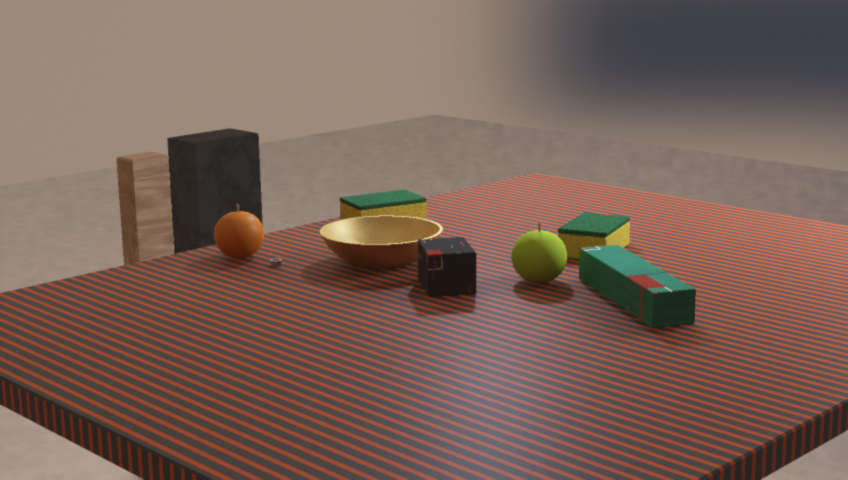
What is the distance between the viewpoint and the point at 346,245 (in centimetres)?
150.4

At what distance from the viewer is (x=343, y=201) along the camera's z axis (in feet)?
5.78

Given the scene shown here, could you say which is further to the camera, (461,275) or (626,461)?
(461,275)

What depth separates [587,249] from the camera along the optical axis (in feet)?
4.82

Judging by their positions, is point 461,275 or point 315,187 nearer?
point 461,275

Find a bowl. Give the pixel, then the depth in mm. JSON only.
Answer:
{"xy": [379, 235], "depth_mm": 1621}

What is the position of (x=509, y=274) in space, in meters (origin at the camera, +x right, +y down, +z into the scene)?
(0.098, 0.040, 1.509)

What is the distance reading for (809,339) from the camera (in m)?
1.27

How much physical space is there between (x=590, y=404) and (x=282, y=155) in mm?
5687

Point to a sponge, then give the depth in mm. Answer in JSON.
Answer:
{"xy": [594, 232], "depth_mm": 1552}

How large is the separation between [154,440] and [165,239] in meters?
1.85

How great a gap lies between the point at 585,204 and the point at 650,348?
0.63 m

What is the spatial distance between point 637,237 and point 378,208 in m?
0.34

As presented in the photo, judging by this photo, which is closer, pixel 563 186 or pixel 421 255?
pixel 421 255

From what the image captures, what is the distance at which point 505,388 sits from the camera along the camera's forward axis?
1.15 m

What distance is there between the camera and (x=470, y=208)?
1.84m

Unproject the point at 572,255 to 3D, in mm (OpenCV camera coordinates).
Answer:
(177, 19, 1570)

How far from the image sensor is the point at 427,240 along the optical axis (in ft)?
4.83

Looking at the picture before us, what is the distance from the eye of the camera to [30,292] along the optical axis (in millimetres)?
1464
